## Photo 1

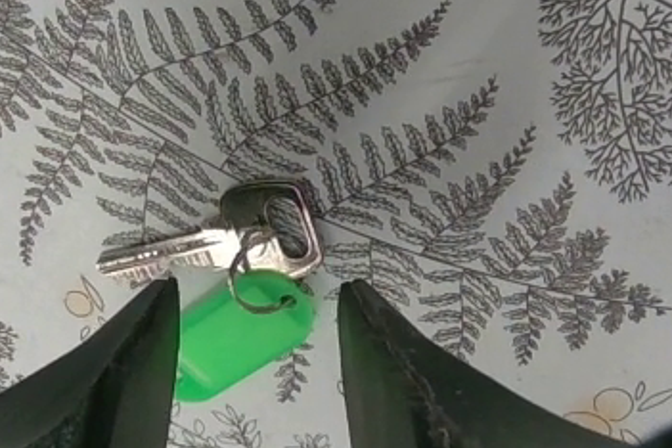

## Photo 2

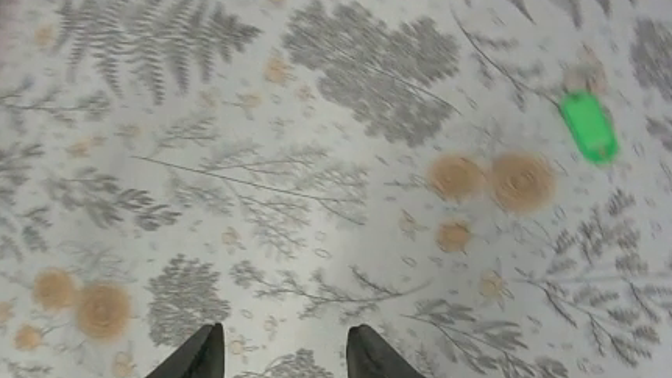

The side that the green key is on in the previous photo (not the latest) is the left.
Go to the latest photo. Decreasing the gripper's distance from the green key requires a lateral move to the right.
